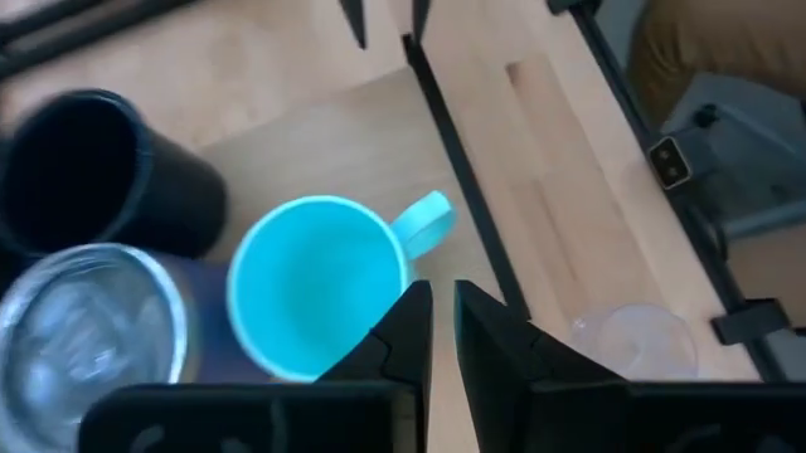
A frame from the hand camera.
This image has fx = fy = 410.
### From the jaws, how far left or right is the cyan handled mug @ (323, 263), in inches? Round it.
2 inches to the left.

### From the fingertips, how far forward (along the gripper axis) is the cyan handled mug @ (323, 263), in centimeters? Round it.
Approx. 10 centimeters.

